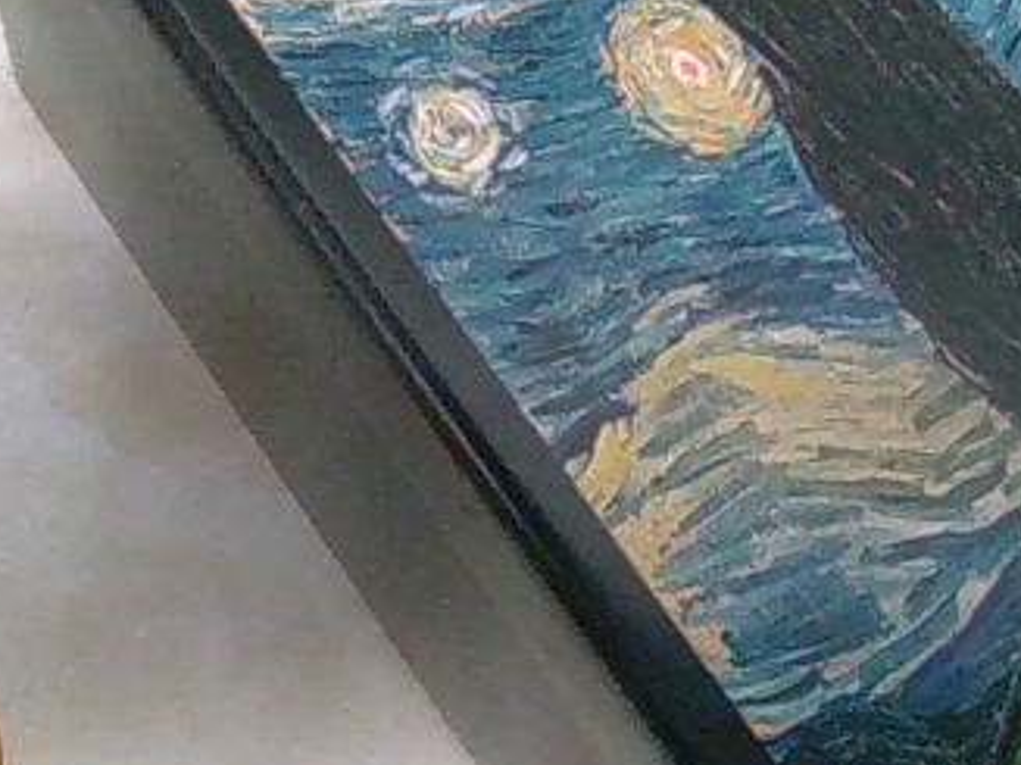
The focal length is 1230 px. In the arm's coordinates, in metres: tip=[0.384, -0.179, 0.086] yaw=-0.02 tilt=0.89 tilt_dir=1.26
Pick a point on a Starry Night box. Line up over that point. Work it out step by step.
Starry Night box: pixel (832, 88)
Going straight down, the gripper lands at: (589, 720)
Offset right in the image ≈ 0.018 m
Offset up in the image ≈ 0.051 m
Image right, in the arm's axes = (cos(yaw), sin(yaw)) = (cos(-0.02), sin(-0.02)) = (1.000, -0.020)
Image up, in the arm's axes = (-sin(yaw), cos(yaw)) = (0.020, 1.000)
Move = offset right * image right + offset up * image up = 0.018 * (1.000, -0.020) + 0.051 * (0.020, 1.000) = (0.019, 0.051) m
Goal = tip + move = (0.384, -0.179) + (0.019, 0.051) = (0.403, -0.128) m
Distance to move = sqrt(0.019^2 + 0.051^2) = 0.054 m
Lined up before the move (within 0.02 m)? 0.054 >= 0.02, so no
